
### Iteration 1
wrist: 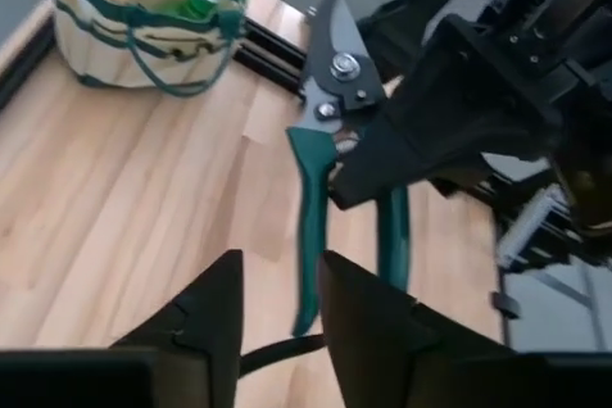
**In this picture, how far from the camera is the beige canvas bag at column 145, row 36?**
39.5 cm

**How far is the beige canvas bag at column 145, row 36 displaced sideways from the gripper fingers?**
left: 10.6 cm


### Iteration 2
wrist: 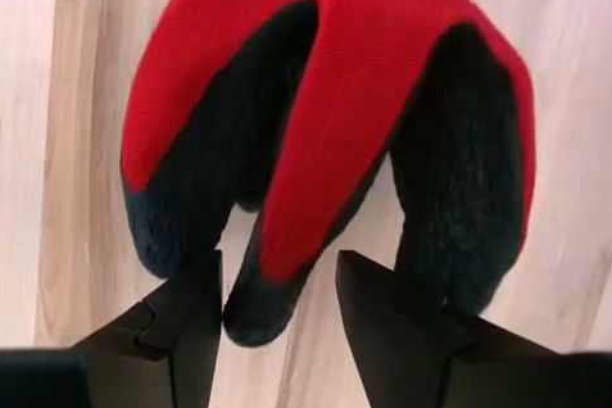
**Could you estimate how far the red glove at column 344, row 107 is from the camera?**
7.8 cm


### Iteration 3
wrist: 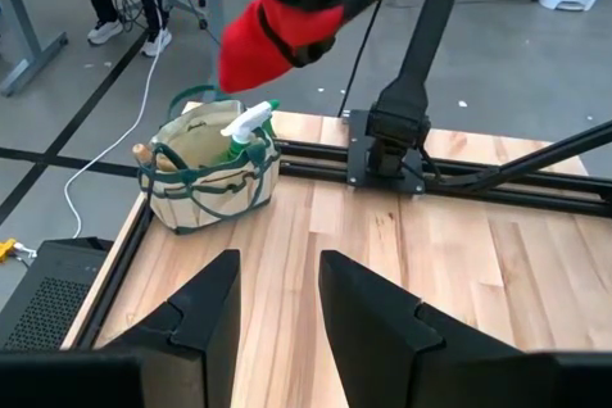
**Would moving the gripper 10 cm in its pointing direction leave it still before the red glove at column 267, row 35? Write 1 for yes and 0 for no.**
1

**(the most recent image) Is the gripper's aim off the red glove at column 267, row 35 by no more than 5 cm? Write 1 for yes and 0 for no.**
0

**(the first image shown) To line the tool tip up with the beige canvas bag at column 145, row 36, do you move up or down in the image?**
up

